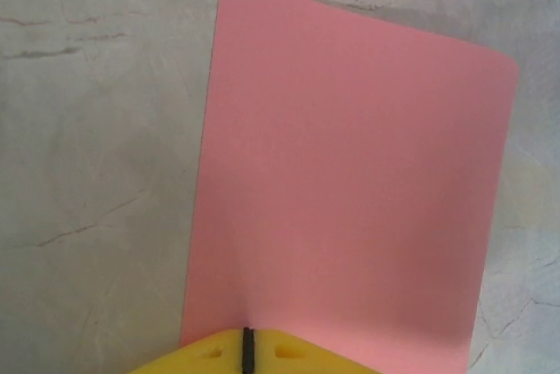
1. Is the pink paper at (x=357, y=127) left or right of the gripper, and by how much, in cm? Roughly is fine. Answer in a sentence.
The off-center distance of the pink paper at (x=357, y=127) from the gripper centerline is 2 centimetres to the right.
